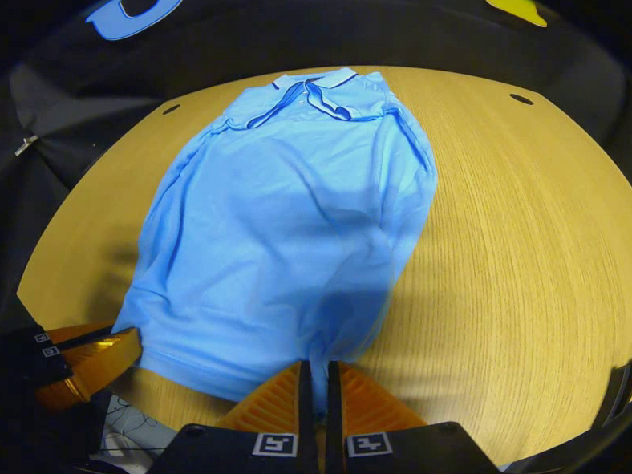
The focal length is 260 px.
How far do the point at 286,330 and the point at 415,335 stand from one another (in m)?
0.081

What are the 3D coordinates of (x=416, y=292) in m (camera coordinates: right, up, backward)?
(0.067, -0.041, -0.158)

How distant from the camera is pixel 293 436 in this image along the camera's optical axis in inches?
2.27

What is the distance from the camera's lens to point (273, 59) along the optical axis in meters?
0.507

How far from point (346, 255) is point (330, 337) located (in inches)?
2.55

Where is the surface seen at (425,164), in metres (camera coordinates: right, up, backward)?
(0.106, 0.081, -0.227)

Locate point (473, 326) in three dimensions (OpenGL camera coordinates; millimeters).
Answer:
(102, -64, -135)

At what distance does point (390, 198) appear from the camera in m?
0.207

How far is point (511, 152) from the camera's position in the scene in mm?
232

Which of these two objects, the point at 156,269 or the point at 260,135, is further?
the point at 260,135

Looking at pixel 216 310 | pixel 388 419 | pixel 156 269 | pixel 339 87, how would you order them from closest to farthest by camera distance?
pixel 388 419 → pixel 216 310 → pixel 156 269 → pixel 339 87

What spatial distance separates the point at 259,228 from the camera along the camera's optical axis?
209mm

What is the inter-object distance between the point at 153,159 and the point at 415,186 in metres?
0.413

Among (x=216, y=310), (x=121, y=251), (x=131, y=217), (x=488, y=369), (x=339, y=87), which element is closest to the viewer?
(x=488, y=369)

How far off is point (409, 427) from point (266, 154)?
299 mm

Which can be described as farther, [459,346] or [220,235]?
[220,235]

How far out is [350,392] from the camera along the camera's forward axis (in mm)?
96

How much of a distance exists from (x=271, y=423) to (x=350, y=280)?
110mm

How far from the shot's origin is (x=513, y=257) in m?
0.158

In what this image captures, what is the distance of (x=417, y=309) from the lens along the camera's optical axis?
0.151m

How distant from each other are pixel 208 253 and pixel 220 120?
28.5cm

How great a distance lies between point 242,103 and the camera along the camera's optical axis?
41.0 centimetres

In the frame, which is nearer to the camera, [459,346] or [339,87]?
[459,346]
